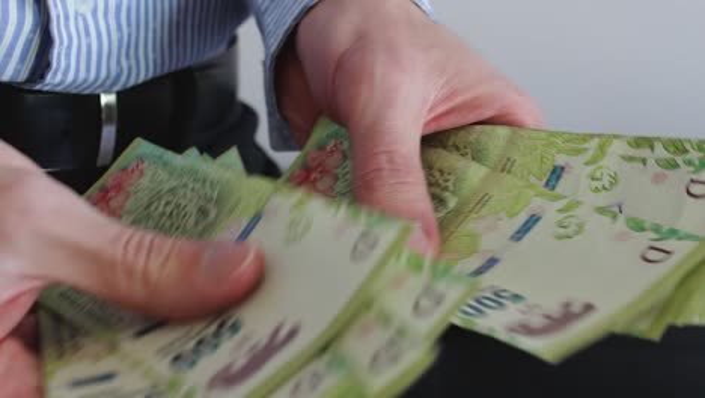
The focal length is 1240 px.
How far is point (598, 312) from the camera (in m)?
0.308
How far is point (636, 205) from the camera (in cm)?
37.5
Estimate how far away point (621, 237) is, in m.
0.344
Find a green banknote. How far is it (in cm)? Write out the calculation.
Pixel: (163, 211)
Endpoints: (42, 302), (223, 169)
Span in pixels = √((223 − 42)² + (302 − 169)²) = 225 px
Actual span ≈ 7.0 cm
Distance from the camera = focal length × actual span ÷ span in pixels = 1240 × 7.0 ÷ 225 = 38.6 cm
